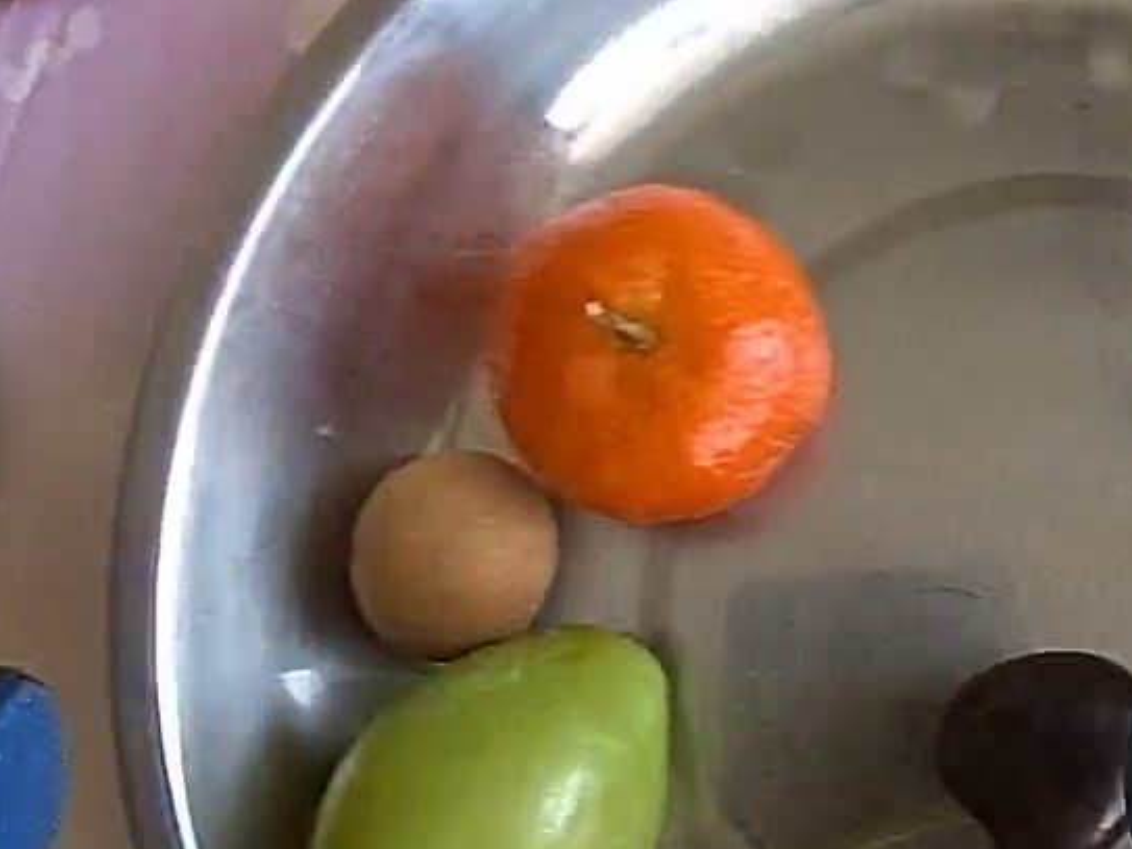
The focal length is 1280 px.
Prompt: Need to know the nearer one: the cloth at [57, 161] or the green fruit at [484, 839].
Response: The green fruit

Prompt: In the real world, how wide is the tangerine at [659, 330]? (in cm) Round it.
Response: 4 centimetres

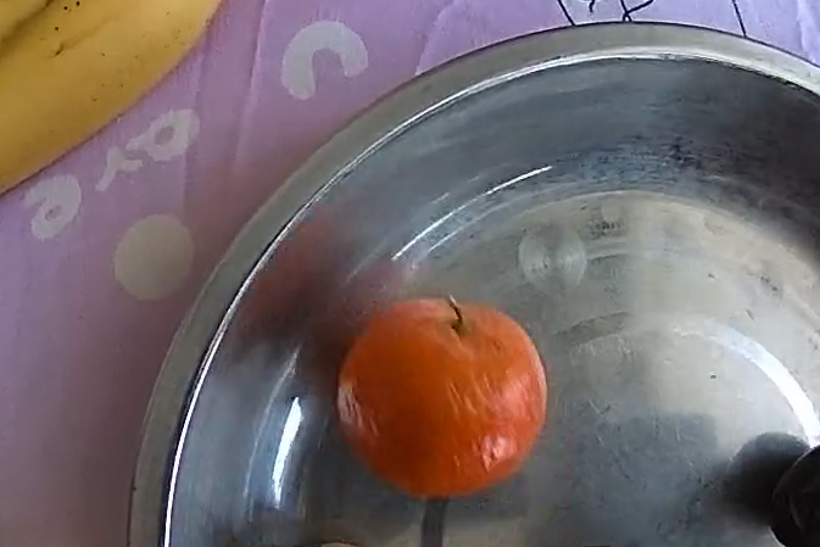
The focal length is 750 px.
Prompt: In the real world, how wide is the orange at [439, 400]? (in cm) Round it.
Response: 4 centimetres

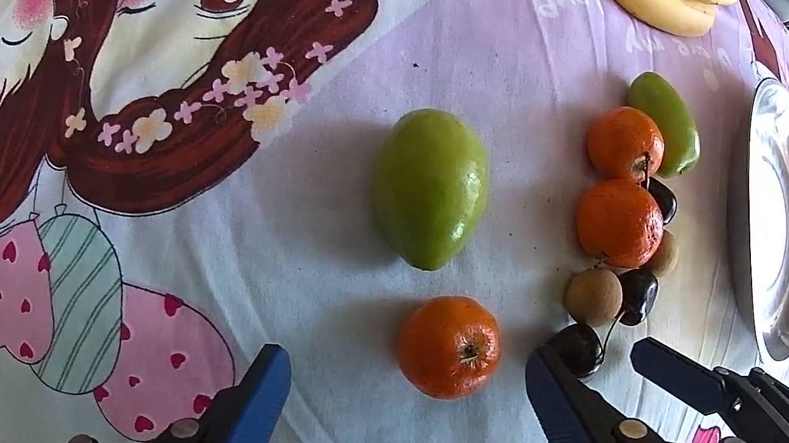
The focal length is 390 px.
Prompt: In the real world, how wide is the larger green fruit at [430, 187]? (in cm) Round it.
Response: 4 centimetres

